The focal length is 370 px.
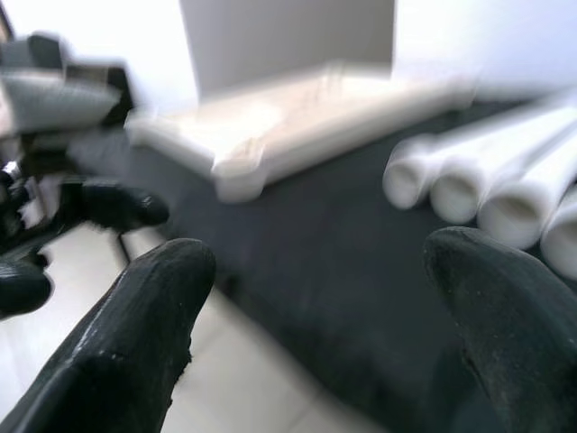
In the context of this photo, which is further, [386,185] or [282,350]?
[386,185]

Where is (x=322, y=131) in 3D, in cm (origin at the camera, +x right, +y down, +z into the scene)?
(4.6, -10.0, 47.3)

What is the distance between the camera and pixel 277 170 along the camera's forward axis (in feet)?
1.400

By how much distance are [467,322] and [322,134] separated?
409 mm

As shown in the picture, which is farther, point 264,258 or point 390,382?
point 264,258

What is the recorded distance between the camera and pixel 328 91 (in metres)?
0.719

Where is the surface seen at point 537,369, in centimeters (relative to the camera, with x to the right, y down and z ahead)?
(4.2, 2.7, 6.1)

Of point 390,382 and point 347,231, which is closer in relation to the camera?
point 390,382

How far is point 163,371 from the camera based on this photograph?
68 millimetres

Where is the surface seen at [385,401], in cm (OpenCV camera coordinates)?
(5.4, 10.6, 20.0)

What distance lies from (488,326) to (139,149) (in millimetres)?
558

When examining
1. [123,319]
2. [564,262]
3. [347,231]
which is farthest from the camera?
[347,231]

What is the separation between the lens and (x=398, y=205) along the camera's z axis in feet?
1.156

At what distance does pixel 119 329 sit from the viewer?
0.060m

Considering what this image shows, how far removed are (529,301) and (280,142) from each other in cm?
39.6

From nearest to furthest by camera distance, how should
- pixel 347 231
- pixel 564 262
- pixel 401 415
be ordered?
1. pixel 401 415
2. pixel 564 262
3. pixel 347 231

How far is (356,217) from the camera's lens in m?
0.338

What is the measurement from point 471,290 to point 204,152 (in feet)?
1.378

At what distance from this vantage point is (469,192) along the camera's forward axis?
1.046 ft

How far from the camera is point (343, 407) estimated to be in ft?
0.741

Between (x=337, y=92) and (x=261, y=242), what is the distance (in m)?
0.484

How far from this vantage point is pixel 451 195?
1.083 ft

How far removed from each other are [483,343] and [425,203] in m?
0.295
